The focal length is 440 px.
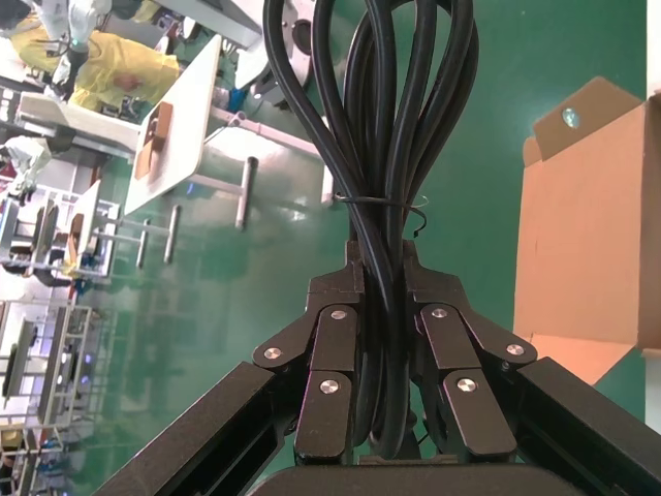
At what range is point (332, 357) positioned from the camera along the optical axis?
0.328ft

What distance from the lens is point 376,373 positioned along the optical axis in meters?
0.134

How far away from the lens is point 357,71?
0.134 m

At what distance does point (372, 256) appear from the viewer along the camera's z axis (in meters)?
0.130

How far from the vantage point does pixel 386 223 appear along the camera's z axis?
5.11 inches

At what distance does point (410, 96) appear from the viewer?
0.125m

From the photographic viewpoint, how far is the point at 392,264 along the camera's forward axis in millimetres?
131

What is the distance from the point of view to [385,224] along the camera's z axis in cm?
13.0

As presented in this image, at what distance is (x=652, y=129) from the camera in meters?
0.449
